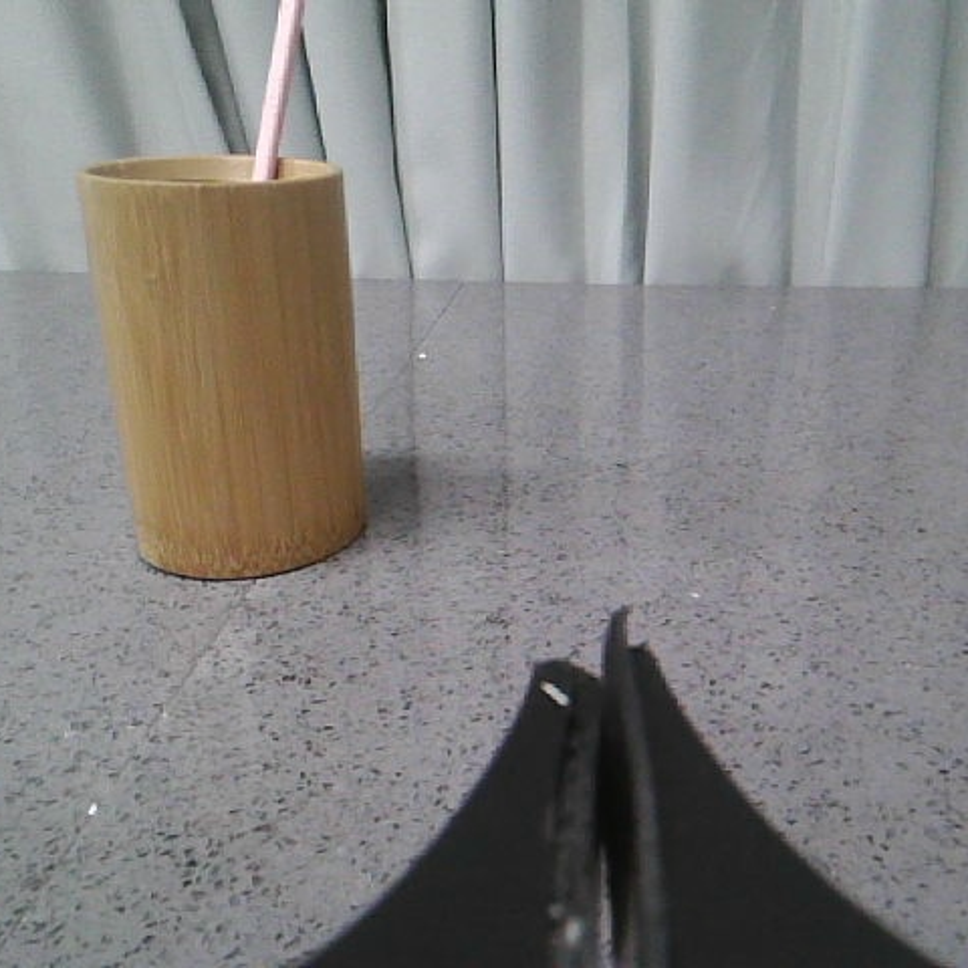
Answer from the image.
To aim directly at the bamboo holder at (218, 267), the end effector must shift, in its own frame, up.
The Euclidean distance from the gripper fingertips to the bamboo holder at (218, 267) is 0.230 m.
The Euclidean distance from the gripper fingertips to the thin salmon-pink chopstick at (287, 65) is 0.315 m.
